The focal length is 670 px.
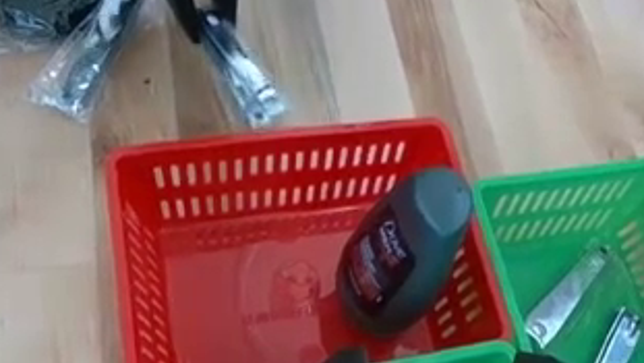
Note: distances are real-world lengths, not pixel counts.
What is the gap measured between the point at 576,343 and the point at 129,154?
234mm

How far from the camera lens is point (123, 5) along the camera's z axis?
38.5cm

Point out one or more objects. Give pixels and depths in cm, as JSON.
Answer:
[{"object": "small dark bottle", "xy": [402, 254], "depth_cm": 24.5}]

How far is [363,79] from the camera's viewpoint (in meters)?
0.393

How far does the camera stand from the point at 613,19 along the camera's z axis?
0.443m

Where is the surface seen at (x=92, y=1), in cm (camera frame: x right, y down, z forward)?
(-12.3, -9.6, 38.4)

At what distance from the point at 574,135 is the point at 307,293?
190 millimetres

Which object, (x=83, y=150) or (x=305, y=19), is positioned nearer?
(x=83, y=150)

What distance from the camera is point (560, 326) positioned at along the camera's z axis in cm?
31.9

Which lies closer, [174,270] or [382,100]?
[174,270]

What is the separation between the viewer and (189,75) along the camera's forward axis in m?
0.380

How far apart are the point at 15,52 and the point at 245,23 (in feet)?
0.402

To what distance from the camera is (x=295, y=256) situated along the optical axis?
33.4 cm

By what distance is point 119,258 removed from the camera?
26.6 centimetres

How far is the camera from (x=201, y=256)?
1.077 ft

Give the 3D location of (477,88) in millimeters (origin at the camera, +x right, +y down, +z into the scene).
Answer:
(93, -55, 401)

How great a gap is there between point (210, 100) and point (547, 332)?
214mm

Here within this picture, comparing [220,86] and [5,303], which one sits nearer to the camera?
[5,303]
